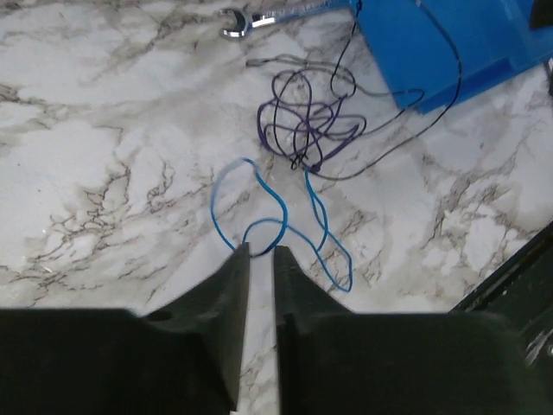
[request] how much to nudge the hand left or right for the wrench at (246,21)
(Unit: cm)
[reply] left 1.8cm
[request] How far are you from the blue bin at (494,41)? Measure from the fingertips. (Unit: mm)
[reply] 185mm
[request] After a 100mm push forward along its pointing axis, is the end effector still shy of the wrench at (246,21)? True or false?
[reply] true
